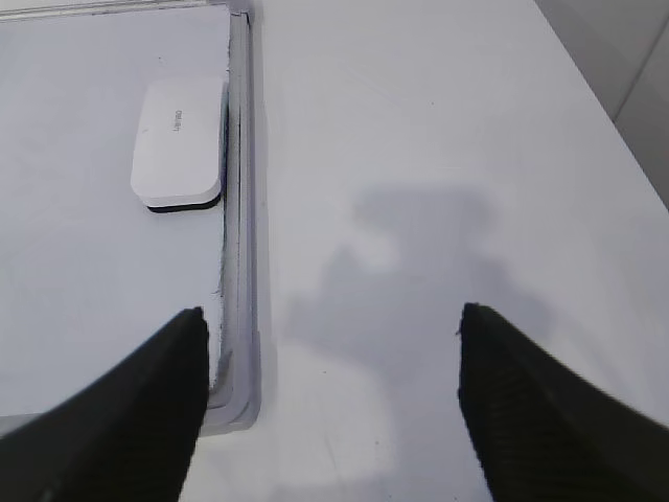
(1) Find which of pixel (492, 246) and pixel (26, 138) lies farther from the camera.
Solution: Pixel (26, 138), by depth.
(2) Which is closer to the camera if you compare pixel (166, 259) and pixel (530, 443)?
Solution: The nearer one is pixel (530, 443).
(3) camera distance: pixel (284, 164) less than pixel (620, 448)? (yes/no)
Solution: No.
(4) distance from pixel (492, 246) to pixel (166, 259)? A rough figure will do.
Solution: approx 0.23 m
